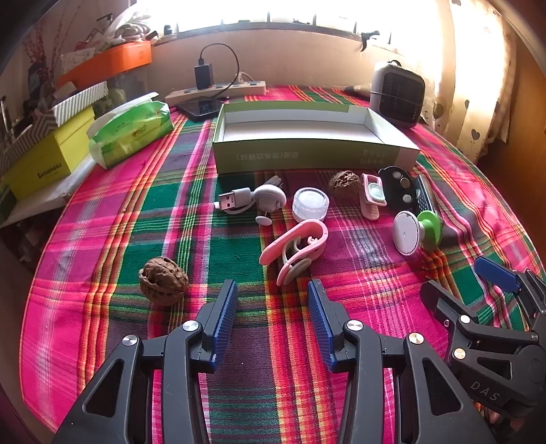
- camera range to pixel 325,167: 21.0 cm
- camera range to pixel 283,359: 10.0 cm
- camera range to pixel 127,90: 36.4 cm
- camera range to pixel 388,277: 13.2 cm
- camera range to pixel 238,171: 20.2 cm
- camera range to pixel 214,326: 7.7 cm
